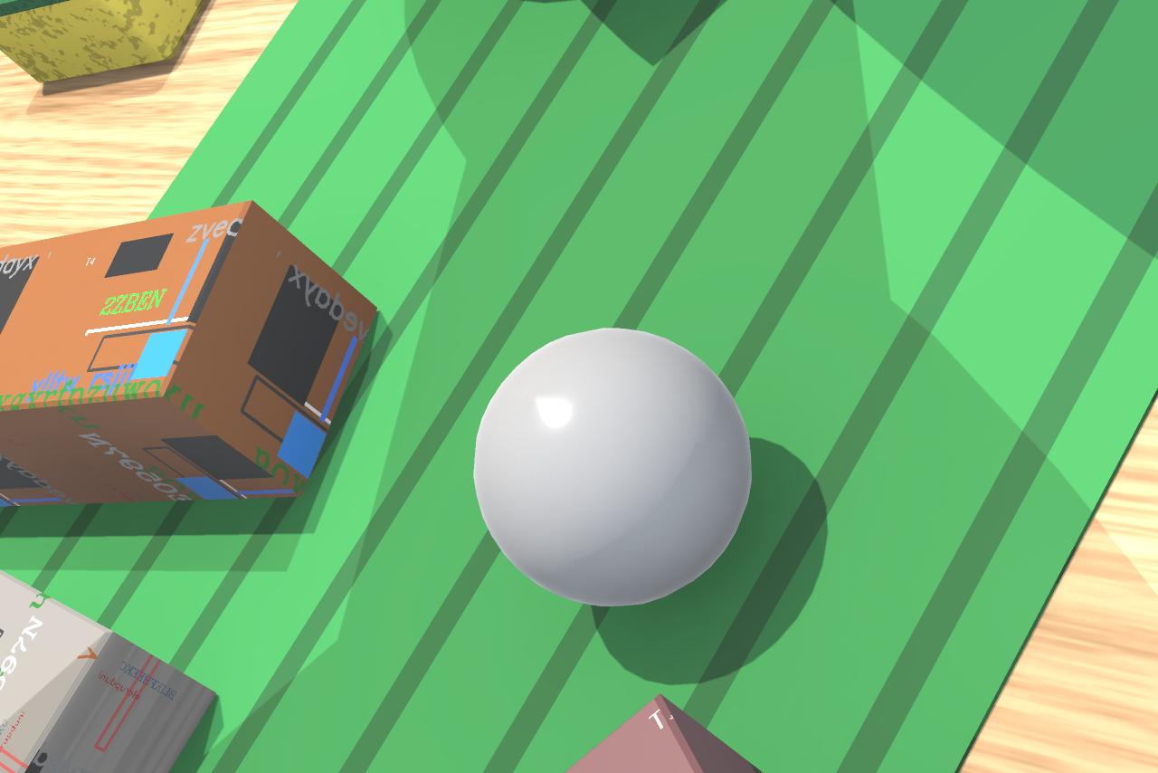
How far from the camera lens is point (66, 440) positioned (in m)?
0.371

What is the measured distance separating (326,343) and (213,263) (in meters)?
0.030

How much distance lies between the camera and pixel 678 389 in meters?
0.267

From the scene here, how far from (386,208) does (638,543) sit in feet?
0.513

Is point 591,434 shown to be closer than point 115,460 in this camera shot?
Yes

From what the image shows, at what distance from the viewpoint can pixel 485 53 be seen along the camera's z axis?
1.340 ft

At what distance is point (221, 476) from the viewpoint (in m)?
0.362

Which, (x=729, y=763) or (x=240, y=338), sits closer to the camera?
(x=729, y=763)

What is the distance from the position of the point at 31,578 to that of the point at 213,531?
57 mm

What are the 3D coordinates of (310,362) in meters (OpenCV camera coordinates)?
(-0.053, -0.005, 0.363)

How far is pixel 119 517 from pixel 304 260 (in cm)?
7.6

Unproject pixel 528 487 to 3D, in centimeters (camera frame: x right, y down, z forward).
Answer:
(-0.7, 1.5, 26.4)

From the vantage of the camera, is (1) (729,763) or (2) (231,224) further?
(2) (231,224)

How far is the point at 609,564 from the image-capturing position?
26.5 centimetres

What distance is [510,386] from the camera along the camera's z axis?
0.273 meters

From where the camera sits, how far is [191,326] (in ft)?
1.119

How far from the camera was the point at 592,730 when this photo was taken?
0.933ft

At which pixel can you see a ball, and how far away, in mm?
[612, 467], 260 mm
